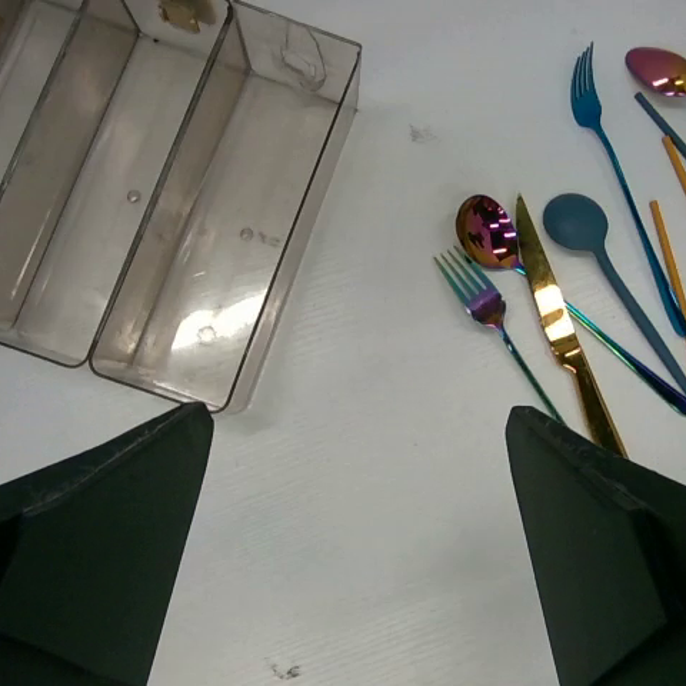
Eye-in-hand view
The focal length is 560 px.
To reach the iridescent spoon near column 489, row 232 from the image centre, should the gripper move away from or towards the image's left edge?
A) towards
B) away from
B
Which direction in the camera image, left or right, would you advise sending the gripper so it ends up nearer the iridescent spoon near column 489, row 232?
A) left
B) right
B
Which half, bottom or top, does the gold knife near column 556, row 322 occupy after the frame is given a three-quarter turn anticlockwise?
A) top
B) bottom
B
